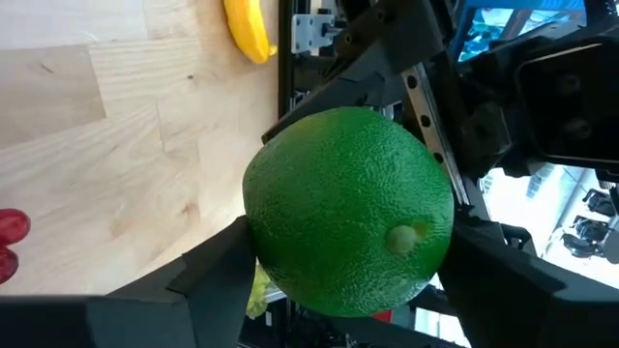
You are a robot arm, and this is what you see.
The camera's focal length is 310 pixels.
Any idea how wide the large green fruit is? 5.7 centimeters.
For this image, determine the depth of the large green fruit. 7.8 centimeters.
